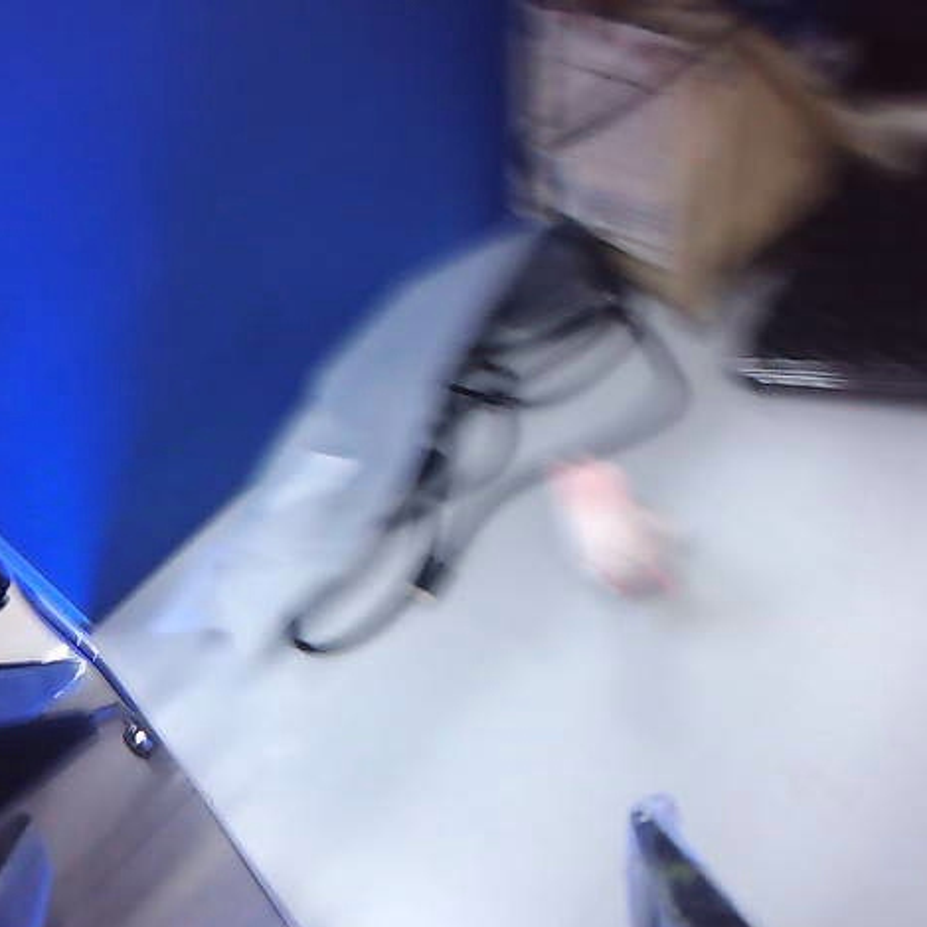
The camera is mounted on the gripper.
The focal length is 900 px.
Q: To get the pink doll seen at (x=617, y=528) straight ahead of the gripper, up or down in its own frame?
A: down
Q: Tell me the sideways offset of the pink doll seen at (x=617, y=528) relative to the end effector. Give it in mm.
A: right by 76 mm
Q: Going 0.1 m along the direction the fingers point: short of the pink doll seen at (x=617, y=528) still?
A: yes
